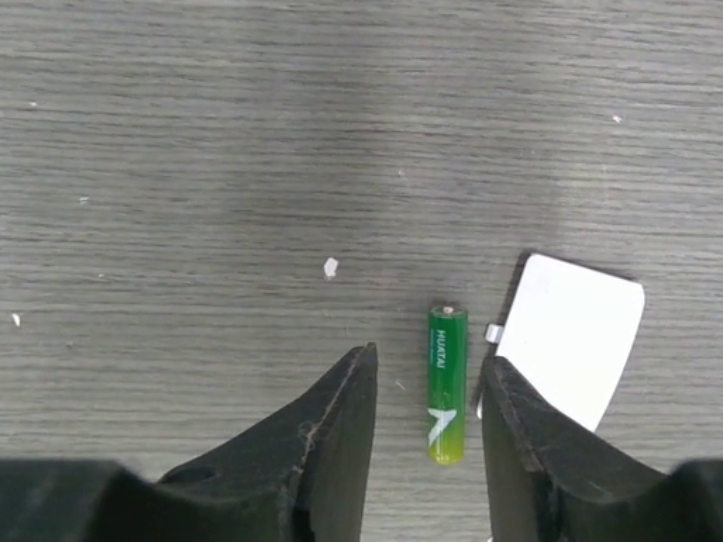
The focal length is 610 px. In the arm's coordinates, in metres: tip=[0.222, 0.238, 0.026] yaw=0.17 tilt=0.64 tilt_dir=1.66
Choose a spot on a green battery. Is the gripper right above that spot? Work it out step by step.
Green battery: at (446, 317)
Spot straight below the gripper: (424, 351)
Offset right in the image: about 0.005 m
Offset up in the image: about 0.009 m
Image right, in the arm's axes = (cos(yaw), sin(yaw)) = (cos(0.17), sin(0.17)) = (0.986, 0.169)
Image up, in the arm's axes = (-sin(yaw), cos(yaw)) = (-0.169, 0.986)
Move = offset right * image right + offset up * image up = 0.005 * (0.986, 0.169) + 0.009 * (-0.169, 0.986) = (0.003, 0.010) m
Goal = tip + move = (0.222, 0.238) + (0.003, 0.010) = (0.225, 0.248) m
Length of the move = sqrt(0.003^2 + 0.010^2) = 0.010 m
Lined up (within 0.02 m)? 0.010 < 0.02, so yes
